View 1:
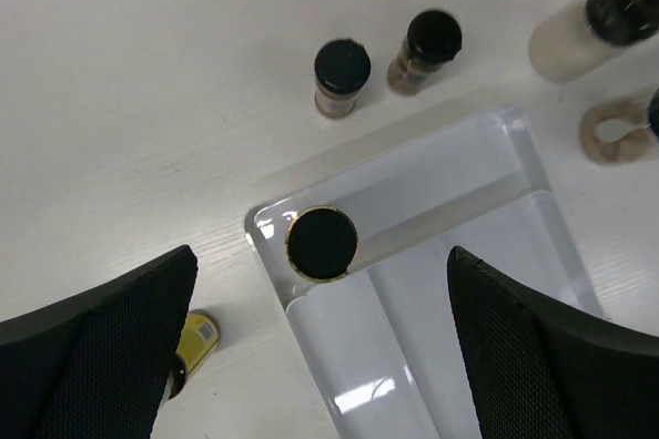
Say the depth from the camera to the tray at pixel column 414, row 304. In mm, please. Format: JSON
{"result_mm": 414}
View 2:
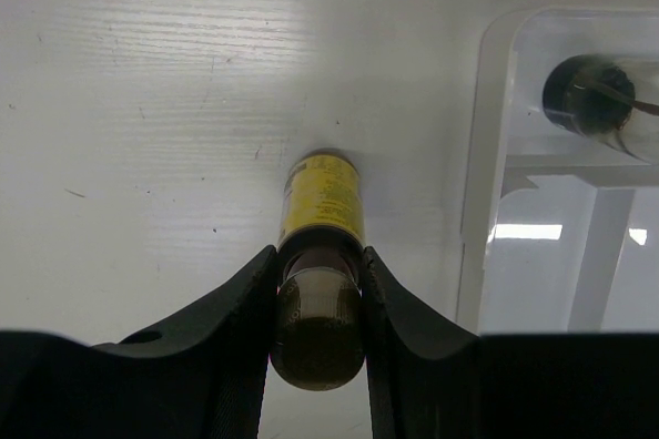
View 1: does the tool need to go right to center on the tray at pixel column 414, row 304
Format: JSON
{"result": true}
